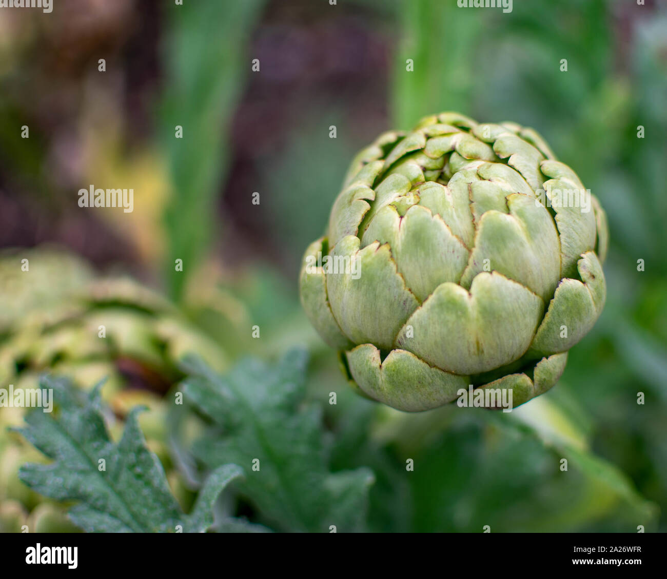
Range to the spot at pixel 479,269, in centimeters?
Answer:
approximately 28.0 cm
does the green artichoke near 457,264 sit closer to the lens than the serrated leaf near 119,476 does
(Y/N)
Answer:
Y
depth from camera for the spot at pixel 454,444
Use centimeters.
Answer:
approximately 40.1 cm
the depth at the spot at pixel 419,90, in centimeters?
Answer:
approximately 43.6 cm
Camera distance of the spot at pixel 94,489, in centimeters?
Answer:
approximately 33.4 cm
